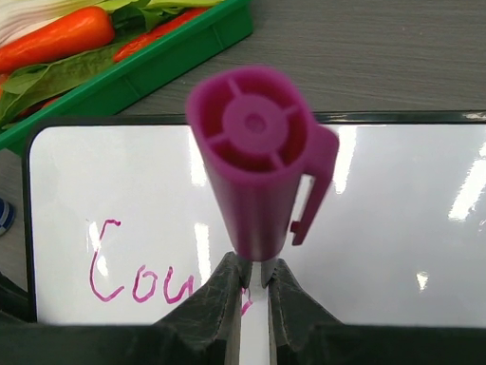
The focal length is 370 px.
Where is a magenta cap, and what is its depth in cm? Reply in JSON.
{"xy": [259, 136], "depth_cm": 5.5}
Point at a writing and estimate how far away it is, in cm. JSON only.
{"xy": [143, 273], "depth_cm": 21.5}
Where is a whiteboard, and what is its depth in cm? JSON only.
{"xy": [437, 230], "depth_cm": 16.3}
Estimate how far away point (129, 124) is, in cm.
20.7
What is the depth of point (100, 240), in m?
0.22
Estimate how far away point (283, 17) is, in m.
0.48
